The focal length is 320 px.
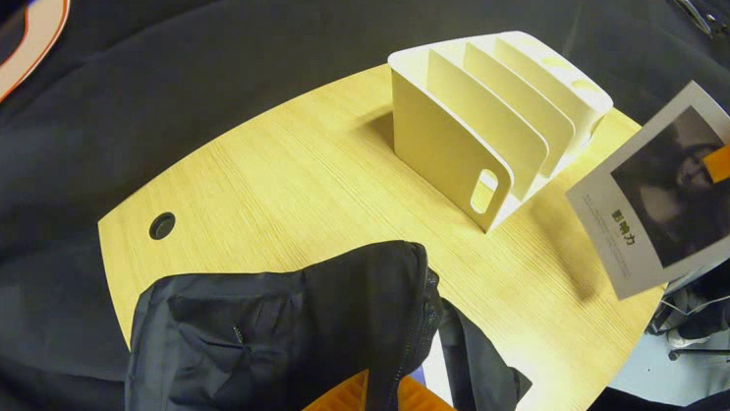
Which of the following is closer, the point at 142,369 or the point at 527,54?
the point at 142,369

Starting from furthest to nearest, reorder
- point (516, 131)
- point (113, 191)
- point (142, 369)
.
point (113, 191), point (516, 131), point (142, 369)

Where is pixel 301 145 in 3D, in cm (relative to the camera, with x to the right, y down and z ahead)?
(-11.2, -12.3, 53.9)

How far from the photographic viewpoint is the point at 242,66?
471mm

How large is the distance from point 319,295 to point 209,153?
412 mm

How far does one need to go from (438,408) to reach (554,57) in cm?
59.9

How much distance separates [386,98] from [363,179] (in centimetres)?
23.6

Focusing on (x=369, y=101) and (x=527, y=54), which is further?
(x=369, y=101)

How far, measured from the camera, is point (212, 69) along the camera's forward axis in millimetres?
439

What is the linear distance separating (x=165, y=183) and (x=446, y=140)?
502 mm

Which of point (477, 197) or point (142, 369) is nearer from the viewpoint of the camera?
point (142, 369)

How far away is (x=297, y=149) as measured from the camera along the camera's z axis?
532 mm

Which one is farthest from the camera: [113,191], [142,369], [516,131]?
[113,191]

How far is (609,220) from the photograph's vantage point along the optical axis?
11.60 inches

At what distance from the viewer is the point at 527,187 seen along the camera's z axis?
411mm

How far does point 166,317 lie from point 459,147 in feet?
1.348

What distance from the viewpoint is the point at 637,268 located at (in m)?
0.250

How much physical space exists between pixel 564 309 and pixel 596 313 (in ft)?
0.197

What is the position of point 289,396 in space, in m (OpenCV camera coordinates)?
(-0.078, 0.207, 0.247)

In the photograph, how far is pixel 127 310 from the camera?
374mm

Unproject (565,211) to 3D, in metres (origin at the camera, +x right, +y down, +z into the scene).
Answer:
(0.321, -0.001, 0.435)

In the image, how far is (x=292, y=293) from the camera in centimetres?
32.3

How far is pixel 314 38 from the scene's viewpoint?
51.3 centimetres
